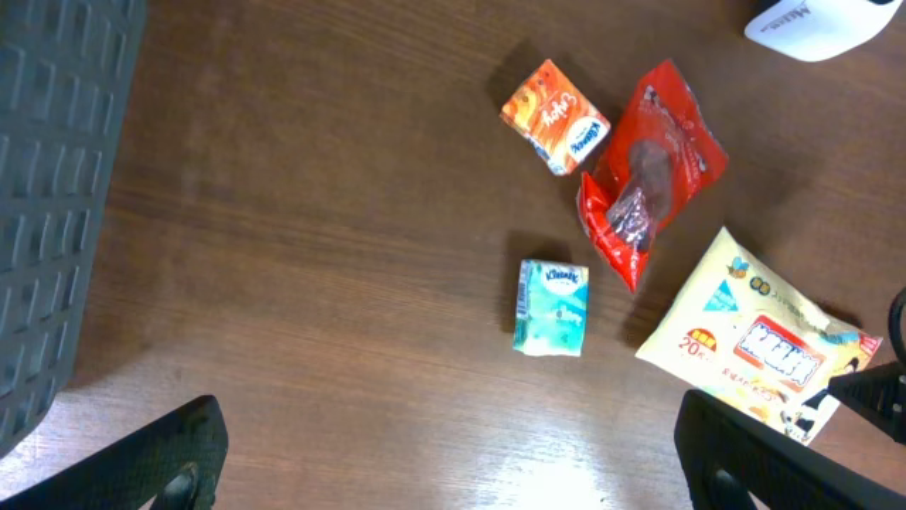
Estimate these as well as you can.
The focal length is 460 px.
**To approach the barcode from its side facing away from the gripper, should you come in from the left or right, in the camera's view?**
right

**Were the barcode moved across to the gripper's other side, would it appear left of the gripper in the image?**
yes

**When adding a border on one side to centre the grey basket near (71, 40), which side is left without a border, left or right?**
right

